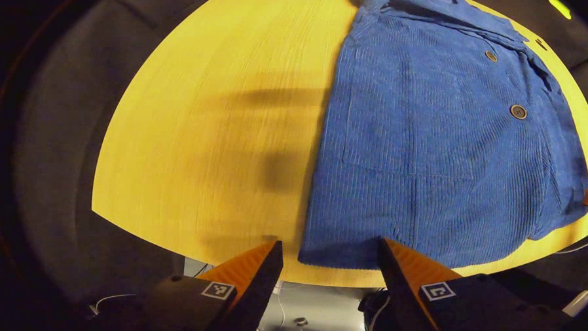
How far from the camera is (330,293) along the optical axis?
80.1cm

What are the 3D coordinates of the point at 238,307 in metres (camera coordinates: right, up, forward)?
(-0.029, -0.070, 0.071)

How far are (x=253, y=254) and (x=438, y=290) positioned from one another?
11.3cm

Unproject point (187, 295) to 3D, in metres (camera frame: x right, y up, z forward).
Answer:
(-0.052, -0.064, 0.069)

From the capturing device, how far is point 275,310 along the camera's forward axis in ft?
2.725

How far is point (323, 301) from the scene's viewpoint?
79.8 cm

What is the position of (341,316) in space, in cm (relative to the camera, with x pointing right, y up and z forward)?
(19.1, -83.9, 75.7)

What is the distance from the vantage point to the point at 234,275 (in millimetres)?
100

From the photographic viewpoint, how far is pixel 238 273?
4.01 inches

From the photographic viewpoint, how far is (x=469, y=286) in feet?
0.174

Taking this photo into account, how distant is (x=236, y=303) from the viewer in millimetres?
72

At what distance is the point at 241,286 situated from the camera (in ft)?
0.289

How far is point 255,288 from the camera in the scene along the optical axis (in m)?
0.095
